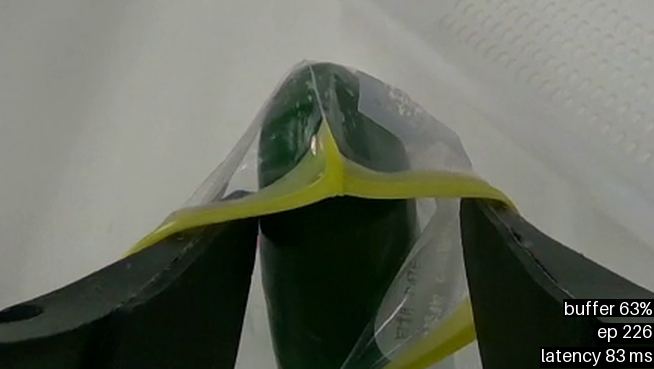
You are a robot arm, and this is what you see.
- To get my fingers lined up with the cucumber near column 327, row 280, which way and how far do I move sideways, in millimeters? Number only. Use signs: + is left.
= +6
